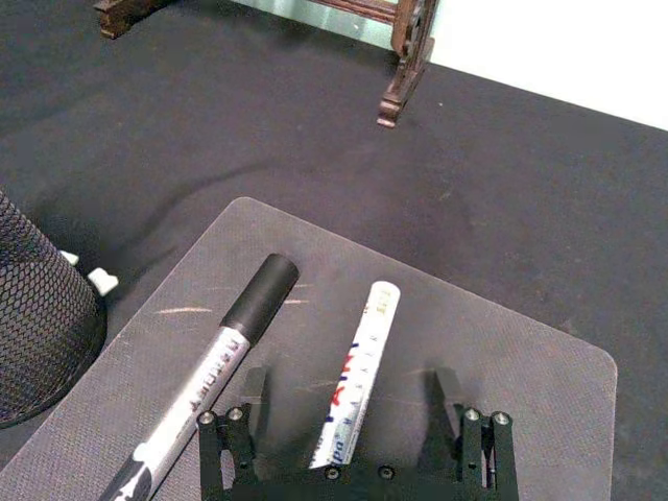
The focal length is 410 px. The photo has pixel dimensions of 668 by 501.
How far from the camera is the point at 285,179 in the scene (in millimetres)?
265

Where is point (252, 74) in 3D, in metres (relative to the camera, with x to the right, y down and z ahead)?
(-0.064, -0.141, 0.327)

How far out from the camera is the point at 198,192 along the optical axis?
0.26 metres

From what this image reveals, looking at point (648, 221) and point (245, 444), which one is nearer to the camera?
point (245, 444)

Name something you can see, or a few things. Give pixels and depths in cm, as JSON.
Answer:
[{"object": "white marker", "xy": [360, 350], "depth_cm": 18.9}]

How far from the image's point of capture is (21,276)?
0.478 feet

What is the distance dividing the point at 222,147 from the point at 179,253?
87 millimetres

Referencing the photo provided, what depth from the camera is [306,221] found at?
24.6 centimetres

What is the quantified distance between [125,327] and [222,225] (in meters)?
0.07

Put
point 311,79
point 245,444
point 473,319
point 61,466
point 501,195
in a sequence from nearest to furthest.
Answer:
point 245,444 → point 61,466 → point 473,319 → point 501,195 → point 311,79

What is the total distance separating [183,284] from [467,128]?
0.22 meters

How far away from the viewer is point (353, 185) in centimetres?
26.5

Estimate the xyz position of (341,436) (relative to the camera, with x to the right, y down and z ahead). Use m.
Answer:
(0.004, 0.077, 0.169)

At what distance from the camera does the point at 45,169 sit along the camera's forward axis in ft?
0.85

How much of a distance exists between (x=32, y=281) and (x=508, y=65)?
34.4 cm

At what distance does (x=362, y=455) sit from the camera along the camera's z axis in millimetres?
175

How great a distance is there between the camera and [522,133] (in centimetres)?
30.1

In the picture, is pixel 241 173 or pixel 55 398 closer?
pixel 55 398
